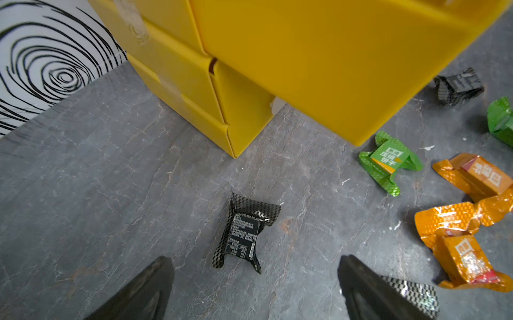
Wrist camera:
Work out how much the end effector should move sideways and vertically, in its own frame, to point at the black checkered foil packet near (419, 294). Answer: right 165 millimeters, down 104 millimeters
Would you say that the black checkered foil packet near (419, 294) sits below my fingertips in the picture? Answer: yes
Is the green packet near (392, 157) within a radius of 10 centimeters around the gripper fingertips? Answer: no
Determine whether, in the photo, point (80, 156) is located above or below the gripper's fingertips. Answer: above
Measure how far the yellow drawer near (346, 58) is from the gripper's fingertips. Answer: about 97 millimeters
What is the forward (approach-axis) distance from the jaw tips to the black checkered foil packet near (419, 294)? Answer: about 41 millimeters
